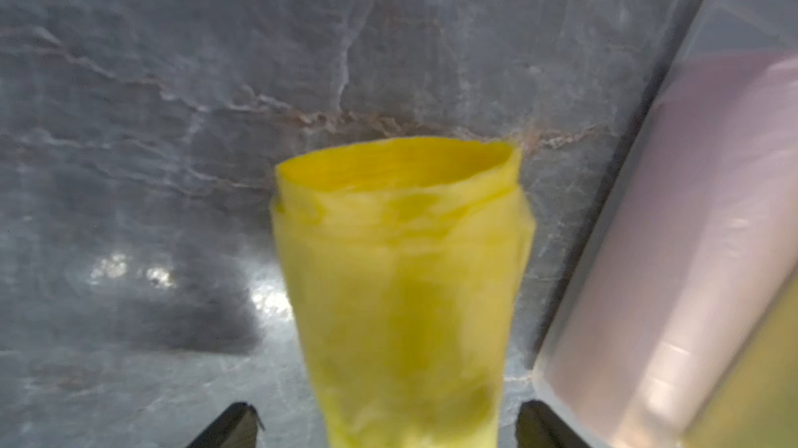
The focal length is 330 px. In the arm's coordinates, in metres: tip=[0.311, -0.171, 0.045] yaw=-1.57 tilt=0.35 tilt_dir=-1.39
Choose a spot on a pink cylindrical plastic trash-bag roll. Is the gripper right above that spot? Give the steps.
Pink cylindrical plastic trash-bag roll: at (737, 183)
Where the gripper would land: (352, 345)
Offset right in the image ≈ 0.106 m
Offset up in the image ≈ 0.059 m
Image right, in the arm's axes = (cos(yaw), sin(yaw)) = (cos(-1.57), sin(-1.57)) = (0.001, -1.000)
Image up, in the arm's axes = (-sin(yaw), cos(yaw)) = (1.000, 0.001)
Move = offset right · image right + offset up · image up = 0.106 · (0.001, -1.000) + 0.059 · (1.000, 0.001) = (0.059, -0.106) m
New position = tip + move = (0.311, -0.171) + (0.059, -0.106) = (0.370, -0.277) m
Length of the move = √(0.059² + (-0.106)²) = 0.121 m
Lined up (within 0.02 m)? 0.121 ≥ 0.02, so no
